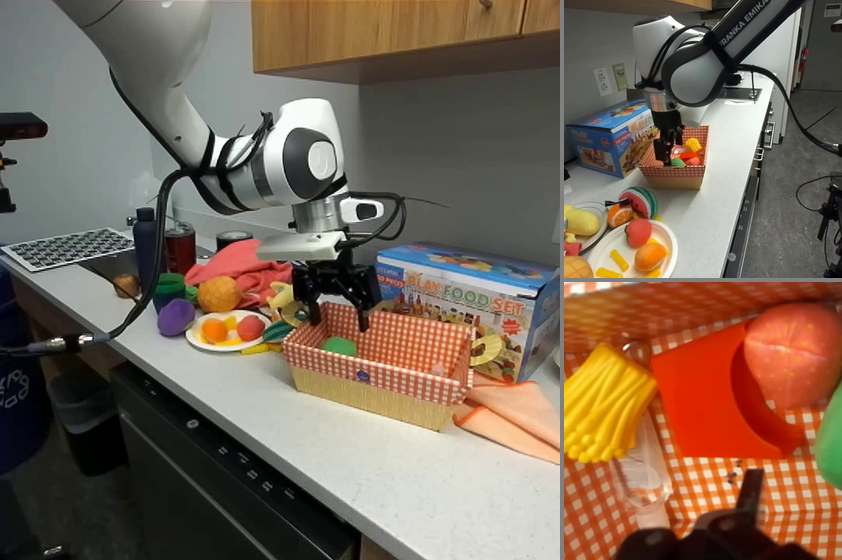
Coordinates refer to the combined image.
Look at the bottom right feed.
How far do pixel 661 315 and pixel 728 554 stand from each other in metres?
0.132

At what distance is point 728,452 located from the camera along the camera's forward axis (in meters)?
0.240

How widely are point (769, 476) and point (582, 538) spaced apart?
12.0 centimetres

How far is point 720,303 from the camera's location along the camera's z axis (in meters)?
0.192

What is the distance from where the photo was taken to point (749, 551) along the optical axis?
0.100 m

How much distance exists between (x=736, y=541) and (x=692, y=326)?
0.538 ft

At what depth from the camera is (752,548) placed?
0.102 metres

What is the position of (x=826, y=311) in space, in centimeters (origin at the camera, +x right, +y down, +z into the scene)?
(5.5, -5.0, 18.2)

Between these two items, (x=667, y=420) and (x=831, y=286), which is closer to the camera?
(x=831, y=286)

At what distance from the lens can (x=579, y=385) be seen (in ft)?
0.810

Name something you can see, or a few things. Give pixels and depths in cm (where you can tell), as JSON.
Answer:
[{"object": "clear bottle", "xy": [640, 475]}, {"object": "red toy fruit", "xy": [796, 354], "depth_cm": 18.2}]

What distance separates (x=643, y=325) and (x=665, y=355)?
20mm

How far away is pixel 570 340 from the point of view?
0.240 meters

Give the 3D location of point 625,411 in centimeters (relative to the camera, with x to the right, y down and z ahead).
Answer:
(-4.3, -0.5, 25.4)

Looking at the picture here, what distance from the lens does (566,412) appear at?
24.9cm

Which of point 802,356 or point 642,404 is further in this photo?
point 642,404

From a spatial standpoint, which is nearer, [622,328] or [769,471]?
[622,328]

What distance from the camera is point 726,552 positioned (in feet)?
0.344
